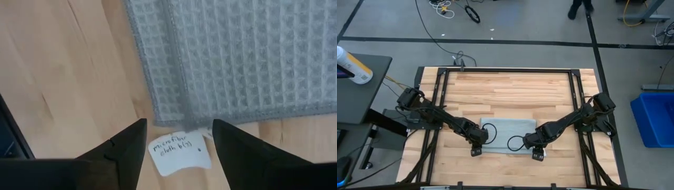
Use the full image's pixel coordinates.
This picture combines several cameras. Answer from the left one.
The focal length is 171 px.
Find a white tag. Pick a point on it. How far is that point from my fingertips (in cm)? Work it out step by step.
Where the fingertips would meet: at (183, 125), depth: about 10.9 cm
White tag: at (181, 153), depth: about 15.1 cm
Ahead = object depth - fingertip depth = 15.1 - 10.9 = 4.2 cm
Right of the fingertips: about 0.2 cm
Down from the fingertips: about 3.3 cm
Distance = sqrt(ahead^2 + right^2 + down^2) = sqrt(4.2^2 + 0.2^2 + 3.3^2) = 5.3 cm
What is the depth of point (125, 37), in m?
0.13
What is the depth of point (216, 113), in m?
0.13
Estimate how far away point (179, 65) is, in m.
0.13
